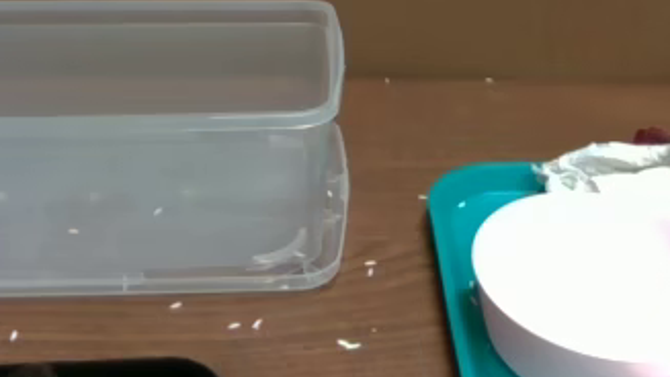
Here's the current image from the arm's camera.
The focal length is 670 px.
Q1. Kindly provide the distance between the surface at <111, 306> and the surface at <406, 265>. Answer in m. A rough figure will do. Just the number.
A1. 0.16

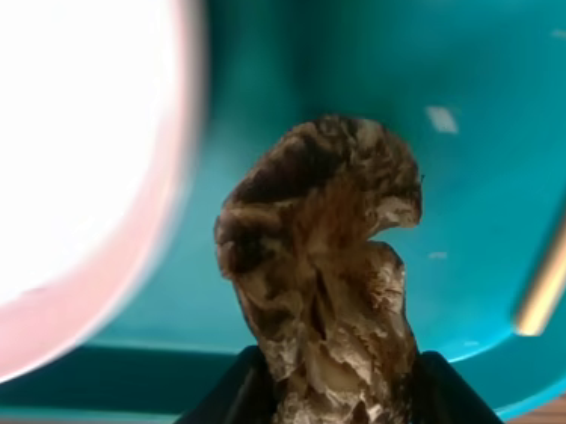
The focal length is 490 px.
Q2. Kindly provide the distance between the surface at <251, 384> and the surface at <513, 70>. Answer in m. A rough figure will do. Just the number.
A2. 0.08

